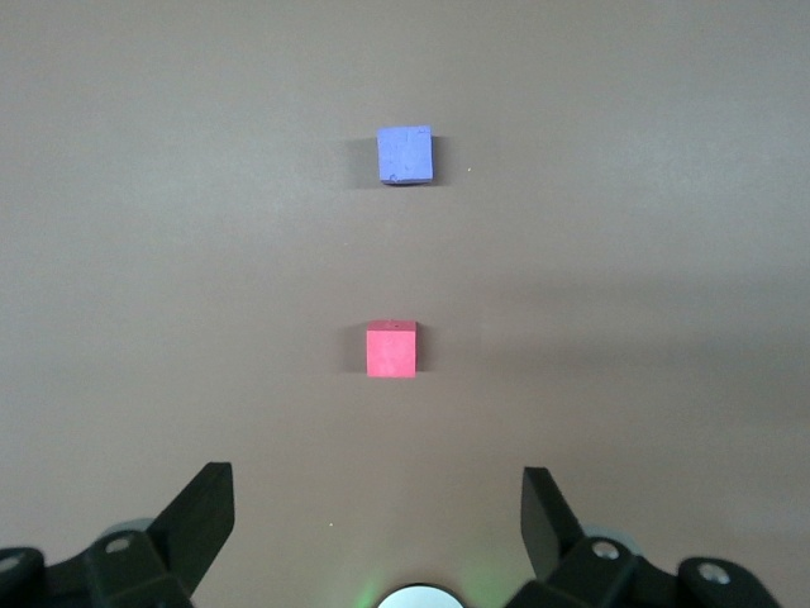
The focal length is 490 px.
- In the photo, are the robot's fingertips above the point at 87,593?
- Yep
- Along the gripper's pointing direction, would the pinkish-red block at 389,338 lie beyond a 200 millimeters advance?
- Yep
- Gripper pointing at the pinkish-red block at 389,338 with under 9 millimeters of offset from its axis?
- Nope
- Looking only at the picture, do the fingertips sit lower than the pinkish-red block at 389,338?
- Yep
